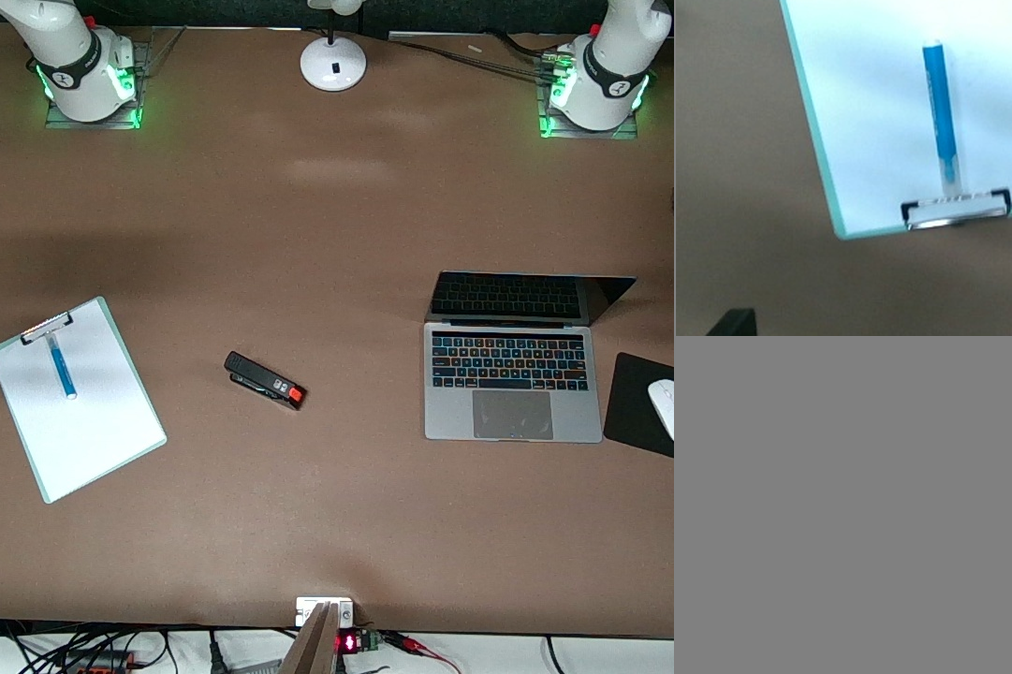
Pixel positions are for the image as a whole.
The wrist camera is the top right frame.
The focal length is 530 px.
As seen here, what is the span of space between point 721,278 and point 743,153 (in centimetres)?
12.8

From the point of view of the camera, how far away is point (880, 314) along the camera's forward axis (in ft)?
1.664

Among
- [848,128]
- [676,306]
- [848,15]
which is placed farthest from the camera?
[676,306]

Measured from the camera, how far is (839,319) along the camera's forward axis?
0.519 metres

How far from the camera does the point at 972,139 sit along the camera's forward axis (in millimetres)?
433

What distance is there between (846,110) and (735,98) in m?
0.097

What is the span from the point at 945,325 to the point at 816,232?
150 mm

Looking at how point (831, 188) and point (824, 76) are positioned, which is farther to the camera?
point (831, 188)

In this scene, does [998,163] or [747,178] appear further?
[747,178]

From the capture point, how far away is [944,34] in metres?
0.412

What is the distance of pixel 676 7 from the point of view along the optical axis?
1.511ft

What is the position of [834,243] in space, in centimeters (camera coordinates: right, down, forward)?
(-0.7, 6.7, 49.4)

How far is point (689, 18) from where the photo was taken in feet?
1.512

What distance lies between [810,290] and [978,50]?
0.889 ft

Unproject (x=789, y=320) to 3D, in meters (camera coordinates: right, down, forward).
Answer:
(-0.049, 0.145, 0.531)

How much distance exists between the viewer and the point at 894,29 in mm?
420

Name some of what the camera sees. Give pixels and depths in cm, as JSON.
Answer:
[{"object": "blue marker", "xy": [941, 102], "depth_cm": 41.8}, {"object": "clipboard", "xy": [921, 25], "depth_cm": 41.4}]

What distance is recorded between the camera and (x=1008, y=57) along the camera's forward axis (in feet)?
1.328
